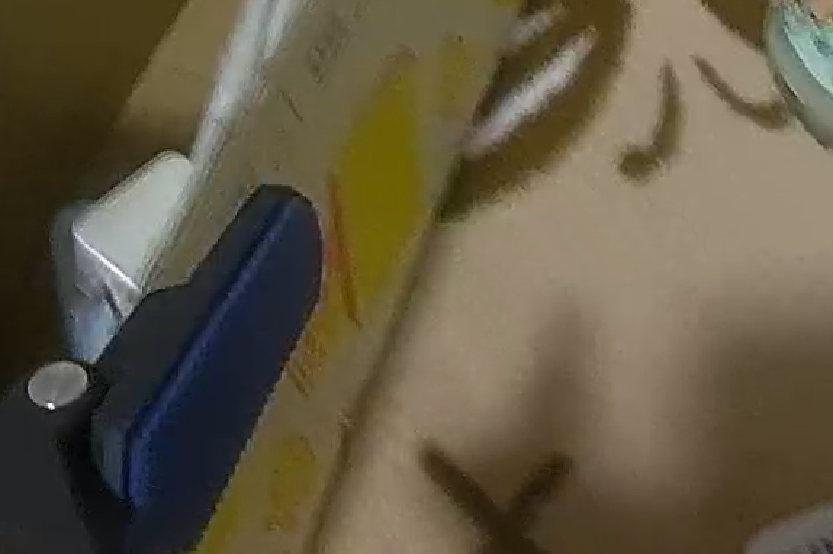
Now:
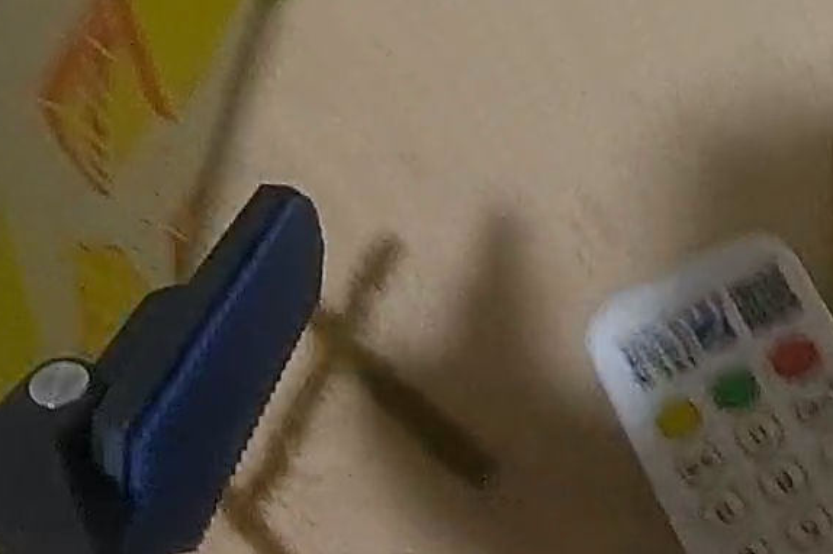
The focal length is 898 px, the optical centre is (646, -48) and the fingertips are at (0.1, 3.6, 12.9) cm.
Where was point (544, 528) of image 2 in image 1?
out of view
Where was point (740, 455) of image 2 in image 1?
out of view
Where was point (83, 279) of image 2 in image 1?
[278, 466]
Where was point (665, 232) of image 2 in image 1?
[807, 472]
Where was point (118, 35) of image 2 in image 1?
[333, 260]
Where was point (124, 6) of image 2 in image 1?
[340, 235]
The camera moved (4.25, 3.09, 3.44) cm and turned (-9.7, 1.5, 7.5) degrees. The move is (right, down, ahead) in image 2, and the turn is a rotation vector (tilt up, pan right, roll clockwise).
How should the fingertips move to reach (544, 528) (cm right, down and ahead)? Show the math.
In image 1: out of view, so can't triangulate
Depth by eye ≈ 14.1 cm
Right of the camera ≈ -1.9 cm
Down from the camera ≈ 10.7 cm
Offset = (right, down, depth) - fingertips = (-1.9, 10.7, 14.1) - (0.1, 3.6, 12.9) = (-2.0, 7.1, 1.2) cm
If I closed now, would that point be between the fingertips? no
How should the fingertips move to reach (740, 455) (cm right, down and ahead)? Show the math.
In image 1: out of view, so can't triangulate
Depth by eye ≈ 14.2 cm
Right of the camera ≈ 1.7 cm
Down from the camera ≈ 9.0 cm
Offset = (right, down, depth) - fingertips = (1.7, 9.0, 14.2) - (0.1, 3.6, 12.9) = (1.6, 5.4, 1.3) cm
If I closed now, would that point be between the fingertips? no
